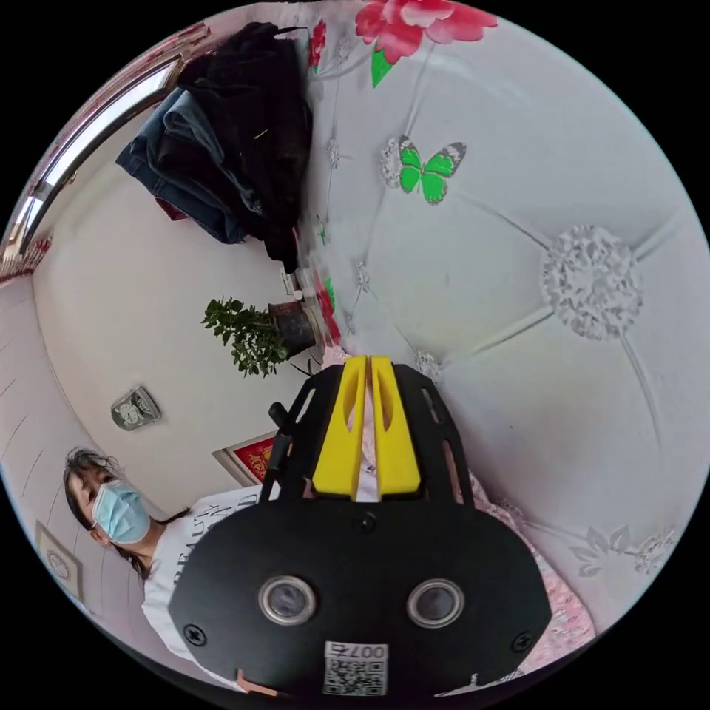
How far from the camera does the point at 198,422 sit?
1184 millimetres

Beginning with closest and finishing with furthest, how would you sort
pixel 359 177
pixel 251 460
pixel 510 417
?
pixel 510 417 < pixel 359 177 < pixel 251 460

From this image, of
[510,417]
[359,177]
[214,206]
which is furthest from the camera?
[214,206]

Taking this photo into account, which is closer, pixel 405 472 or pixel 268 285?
pixel 405 472

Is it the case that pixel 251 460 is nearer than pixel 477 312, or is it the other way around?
pixel 477 312

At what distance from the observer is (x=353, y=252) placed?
0.648 feet

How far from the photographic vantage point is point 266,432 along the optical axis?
1404 millimetres

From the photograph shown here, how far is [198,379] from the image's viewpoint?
110.7cm

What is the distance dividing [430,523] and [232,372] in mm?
1390

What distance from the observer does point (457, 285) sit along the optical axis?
0.092 metres

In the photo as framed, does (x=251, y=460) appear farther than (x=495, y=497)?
Yes

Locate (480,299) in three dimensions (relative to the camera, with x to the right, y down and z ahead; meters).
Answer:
(0.056, -0.028, 0.081)

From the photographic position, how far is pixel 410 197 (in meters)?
0.092

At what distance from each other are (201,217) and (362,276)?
1.075 ft

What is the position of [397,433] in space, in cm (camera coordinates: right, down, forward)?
(1.5, 2.6, 7.4)

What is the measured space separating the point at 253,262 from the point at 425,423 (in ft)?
3.932

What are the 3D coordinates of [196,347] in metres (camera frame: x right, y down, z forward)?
(-0.971, -0.092, 1.037)

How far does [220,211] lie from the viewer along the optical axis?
0.256m

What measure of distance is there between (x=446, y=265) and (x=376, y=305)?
0.106 m

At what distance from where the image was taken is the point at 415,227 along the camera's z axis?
101 mm

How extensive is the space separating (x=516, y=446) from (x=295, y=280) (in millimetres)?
1116

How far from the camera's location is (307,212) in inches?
12.34

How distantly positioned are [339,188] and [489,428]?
0.242 meters
